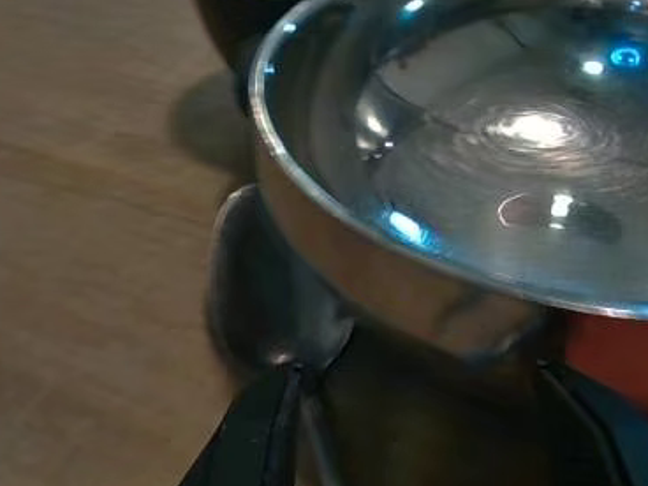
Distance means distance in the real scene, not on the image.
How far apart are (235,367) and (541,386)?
0.094 metres

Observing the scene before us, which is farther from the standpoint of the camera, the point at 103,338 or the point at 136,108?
the point at 136,108

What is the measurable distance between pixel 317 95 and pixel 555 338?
0.101 metres

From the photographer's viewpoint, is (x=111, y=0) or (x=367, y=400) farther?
(x=111, y=0)

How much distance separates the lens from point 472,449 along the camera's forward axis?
0.161 metres

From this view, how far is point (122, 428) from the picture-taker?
6.62 inches

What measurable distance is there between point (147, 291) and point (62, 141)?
0.315 feet

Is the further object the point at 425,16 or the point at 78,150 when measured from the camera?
the point at 78,150

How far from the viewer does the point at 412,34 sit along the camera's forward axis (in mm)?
211

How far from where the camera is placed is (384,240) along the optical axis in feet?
0.403

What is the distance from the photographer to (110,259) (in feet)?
0.707

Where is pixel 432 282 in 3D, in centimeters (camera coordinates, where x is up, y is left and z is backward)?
(-0.6, -1.8, -12.0)

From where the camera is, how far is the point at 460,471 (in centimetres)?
15.8

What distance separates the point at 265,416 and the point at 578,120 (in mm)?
160

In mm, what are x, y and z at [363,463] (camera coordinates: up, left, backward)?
(-50, -9, -163)

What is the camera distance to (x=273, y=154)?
14.0cm

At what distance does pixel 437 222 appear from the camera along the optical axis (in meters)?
0.196

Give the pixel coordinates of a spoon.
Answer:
[277,294]
